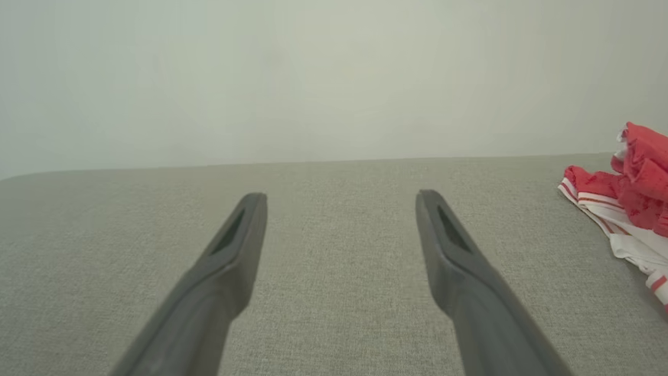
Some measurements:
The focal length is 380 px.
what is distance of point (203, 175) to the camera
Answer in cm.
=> 46.1 centimeters
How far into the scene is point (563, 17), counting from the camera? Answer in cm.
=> 46.9 centimeters
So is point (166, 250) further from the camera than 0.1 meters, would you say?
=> Yes
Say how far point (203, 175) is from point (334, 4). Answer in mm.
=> 296 millimeters
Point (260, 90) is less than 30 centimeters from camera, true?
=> No
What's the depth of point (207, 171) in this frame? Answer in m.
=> 0.475 meters
